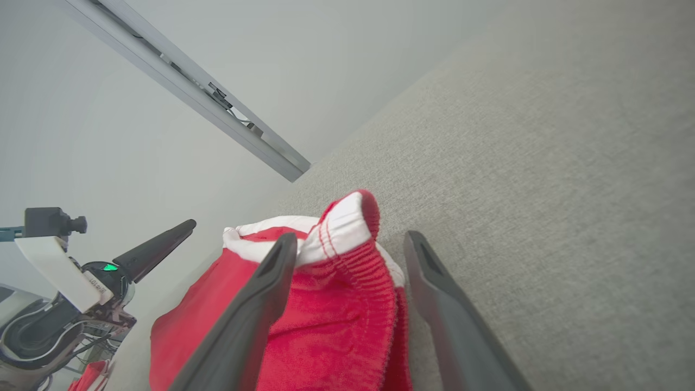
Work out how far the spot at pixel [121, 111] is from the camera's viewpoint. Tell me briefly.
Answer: That's 20.5 in.
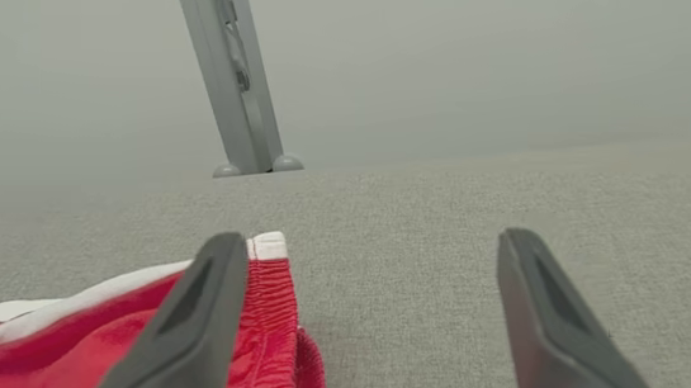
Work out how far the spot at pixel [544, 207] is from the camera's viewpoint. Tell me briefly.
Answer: That's 15.2 in.
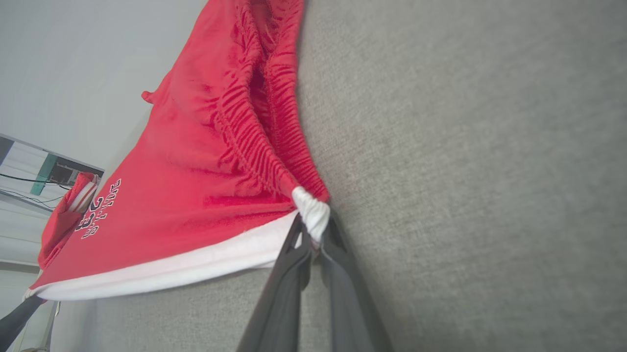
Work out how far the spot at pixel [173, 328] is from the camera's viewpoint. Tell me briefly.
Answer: That's 5.5 in.
